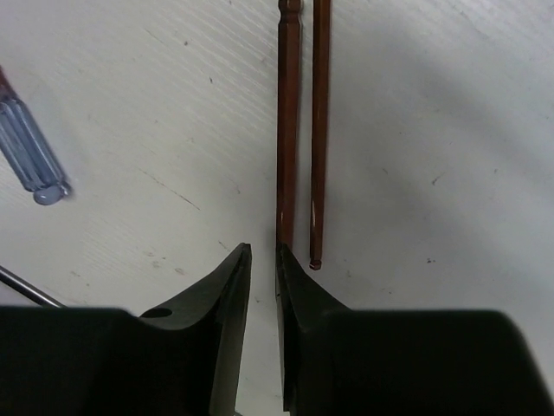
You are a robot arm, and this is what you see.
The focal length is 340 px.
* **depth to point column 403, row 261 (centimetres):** 16
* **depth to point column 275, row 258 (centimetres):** 18
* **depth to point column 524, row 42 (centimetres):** 11
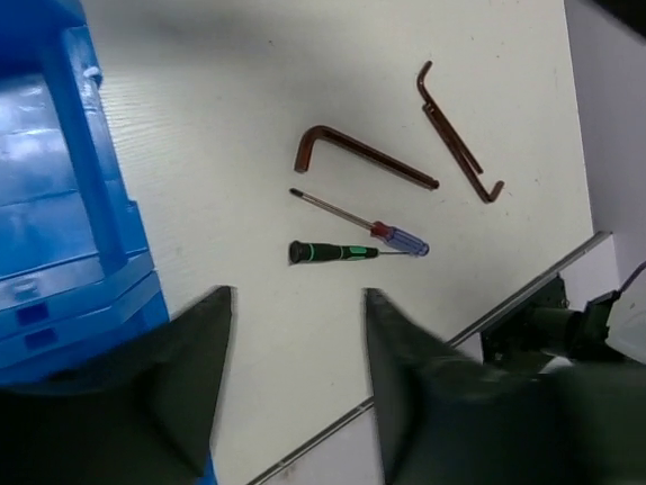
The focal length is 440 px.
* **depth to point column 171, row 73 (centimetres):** 32
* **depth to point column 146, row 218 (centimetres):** 31
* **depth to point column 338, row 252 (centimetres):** 40
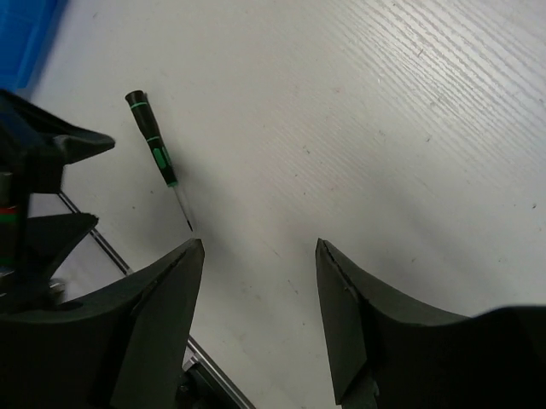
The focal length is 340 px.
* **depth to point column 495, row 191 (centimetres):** 23
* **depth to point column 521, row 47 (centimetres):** 21
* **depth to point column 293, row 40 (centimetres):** 26
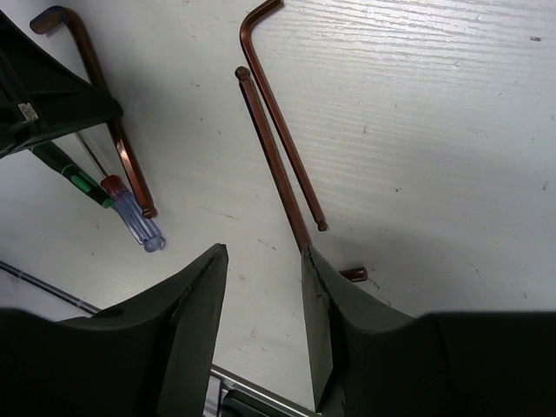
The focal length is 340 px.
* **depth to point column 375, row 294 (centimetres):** 24
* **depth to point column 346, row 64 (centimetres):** 20
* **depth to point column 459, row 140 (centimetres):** 19
